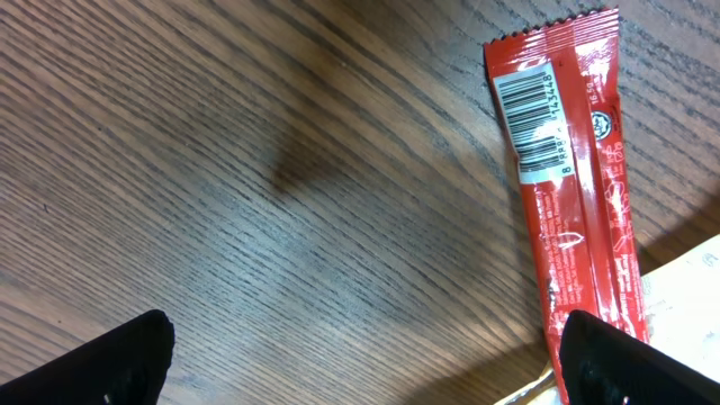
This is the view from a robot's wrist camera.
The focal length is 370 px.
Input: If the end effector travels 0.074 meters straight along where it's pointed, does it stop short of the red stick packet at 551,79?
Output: No.
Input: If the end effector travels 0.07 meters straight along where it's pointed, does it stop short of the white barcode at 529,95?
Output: No.
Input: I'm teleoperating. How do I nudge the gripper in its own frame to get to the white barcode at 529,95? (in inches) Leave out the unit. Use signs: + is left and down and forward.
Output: (-1.9, -2.1, 1.4)
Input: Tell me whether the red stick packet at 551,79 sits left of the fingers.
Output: No.
